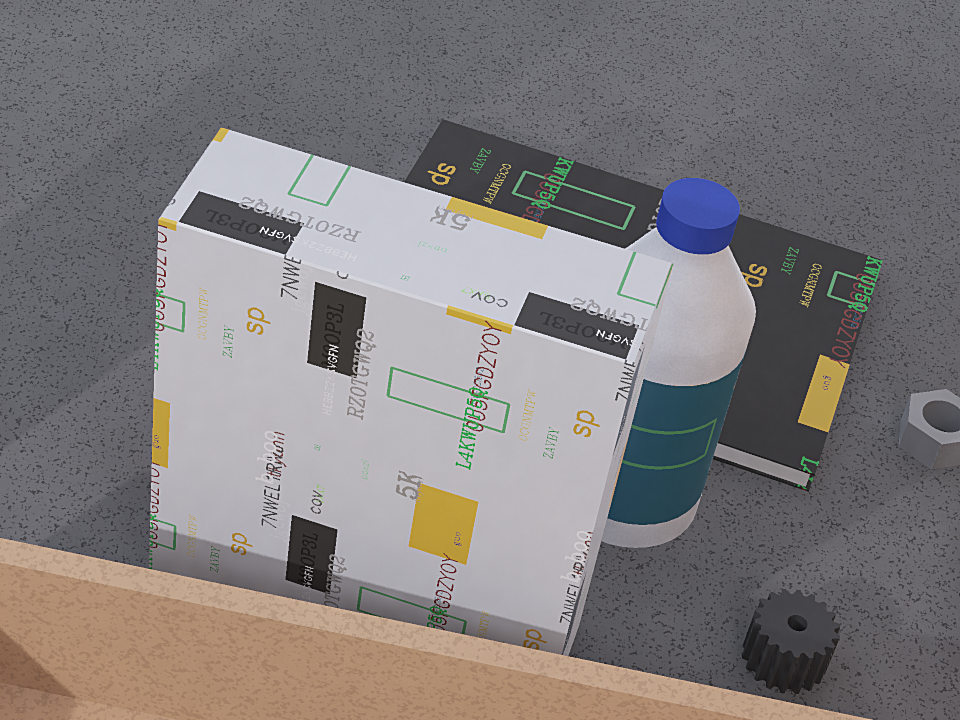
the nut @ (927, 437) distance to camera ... 92.8 centimetres
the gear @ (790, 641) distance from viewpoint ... 82.2 centimetres
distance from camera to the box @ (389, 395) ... 71.0 centimetres
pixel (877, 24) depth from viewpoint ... 118.9 centimetres
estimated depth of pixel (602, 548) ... 87.6 centimetres
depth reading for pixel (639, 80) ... 112.0 centimetres
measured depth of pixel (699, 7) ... 117.8 centimetres
